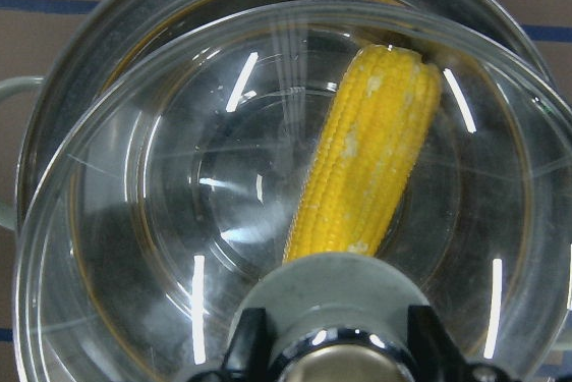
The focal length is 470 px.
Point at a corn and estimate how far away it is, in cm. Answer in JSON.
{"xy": [385, 104], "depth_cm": 22.9}
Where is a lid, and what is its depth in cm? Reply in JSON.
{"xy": [163, 209], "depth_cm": 22.7}
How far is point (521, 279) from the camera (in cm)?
21.8
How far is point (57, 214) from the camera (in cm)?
18.4
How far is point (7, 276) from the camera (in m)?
0.342
